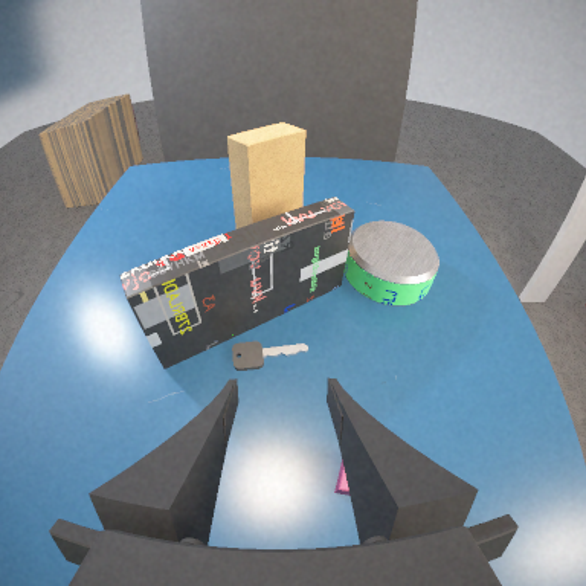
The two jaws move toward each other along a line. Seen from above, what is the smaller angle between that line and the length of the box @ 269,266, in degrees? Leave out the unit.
31
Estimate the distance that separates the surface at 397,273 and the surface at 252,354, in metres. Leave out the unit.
0.128
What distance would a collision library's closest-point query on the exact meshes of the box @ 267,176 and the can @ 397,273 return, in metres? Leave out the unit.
0.048
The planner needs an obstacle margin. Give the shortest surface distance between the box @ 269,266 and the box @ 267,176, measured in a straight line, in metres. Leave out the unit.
0.037
